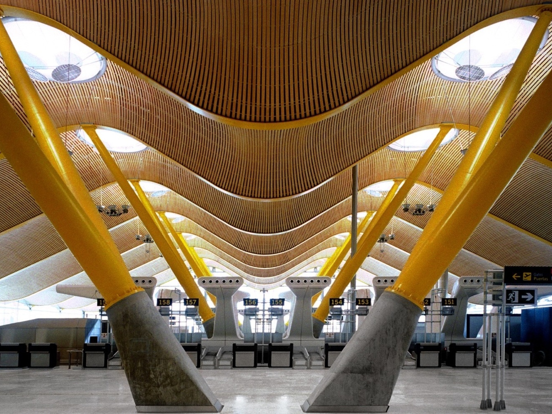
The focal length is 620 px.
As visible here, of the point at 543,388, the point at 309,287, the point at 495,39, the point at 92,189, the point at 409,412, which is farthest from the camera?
the point at 92,189

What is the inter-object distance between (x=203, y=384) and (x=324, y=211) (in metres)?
24.7

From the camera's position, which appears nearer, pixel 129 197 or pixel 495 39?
pixel 495 39

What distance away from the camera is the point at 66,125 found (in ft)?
77.4

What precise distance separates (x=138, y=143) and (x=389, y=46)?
17337 mm

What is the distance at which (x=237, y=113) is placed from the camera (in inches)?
694

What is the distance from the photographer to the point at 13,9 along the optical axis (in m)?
15.1

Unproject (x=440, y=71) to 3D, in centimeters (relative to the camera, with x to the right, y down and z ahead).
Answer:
(590, -486, 2217)

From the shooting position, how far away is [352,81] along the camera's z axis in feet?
55.2

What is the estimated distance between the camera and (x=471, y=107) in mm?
23702

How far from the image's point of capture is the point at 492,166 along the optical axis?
10820 millimetres

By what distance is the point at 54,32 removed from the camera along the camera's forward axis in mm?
19679

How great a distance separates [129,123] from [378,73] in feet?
36.8

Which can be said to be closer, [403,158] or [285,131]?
[285,131]

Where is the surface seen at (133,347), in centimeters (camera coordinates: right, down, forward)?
(-245, 240, 1054)

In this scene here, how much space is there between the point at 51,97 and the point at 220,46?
31.8 feet

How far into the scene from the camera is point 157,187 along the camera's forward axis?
39.8 m

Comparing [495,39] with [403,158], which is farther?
[403,158]

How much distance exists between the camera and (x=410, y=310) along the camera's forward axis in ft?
35.7

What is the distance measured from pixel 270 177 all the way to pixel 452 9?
1340cm

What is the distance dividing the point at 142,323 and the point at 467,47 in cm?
1534

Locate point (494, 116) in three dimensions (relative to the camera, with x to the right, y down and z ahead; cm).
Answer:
(537, -221, 1522)

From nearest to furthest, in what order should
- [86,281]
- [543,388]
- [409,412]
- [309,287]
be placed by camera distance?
1. [409,412]
2. [543,388]
3. [309,287]
4. [86,281]
